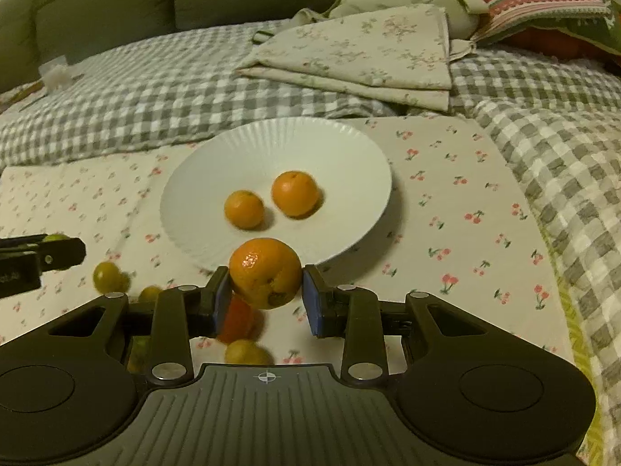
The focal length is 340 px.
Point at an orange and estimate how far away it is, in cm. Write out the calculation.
Pixel: (266, 270)
Edges: (257, 238), (275, 307)
Span in the image = √((275 − 257)² + (307 − 238)²) = 71 px
True span ≈ 2.9 cm
Depth = focal length × true span / span in the image = 340 × 2.9 / 71 = 13.9 cm
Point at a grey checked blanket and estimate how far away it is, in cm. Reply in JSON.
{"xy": [542, 140], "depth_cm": 24.3}
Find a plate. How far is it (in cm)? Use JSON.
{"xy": [351, 169], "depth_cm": 31.2}
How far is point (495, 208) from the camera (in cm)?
24.1
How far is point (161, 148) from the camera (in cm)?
44.3
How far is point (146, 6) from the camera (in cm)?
83.3
